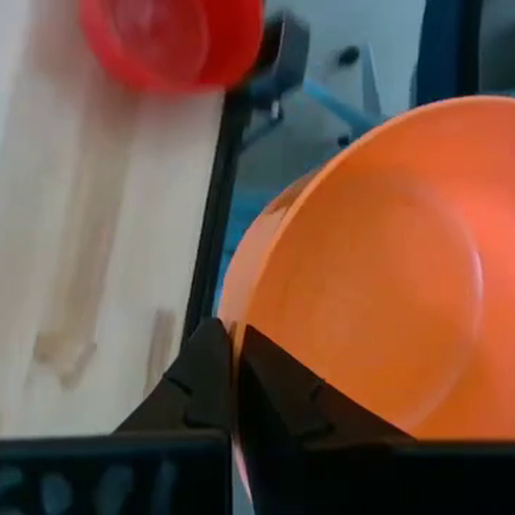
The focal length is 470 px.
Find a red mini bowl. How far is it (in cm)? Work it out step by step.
Pixel: (175, 45)
Opposite edges: (90, 46), (258, 46)
Size in the image = 258 - 90 = 168 px
Physical size ~ 10.5 cm
Depth = focal length * physical size / size in the image = 470 * 10.5 / 168 = 29.4 cm
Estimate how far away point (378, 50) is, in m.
1.764
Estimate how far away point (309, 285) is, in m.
0.137
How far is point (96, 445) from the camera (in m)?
0.036
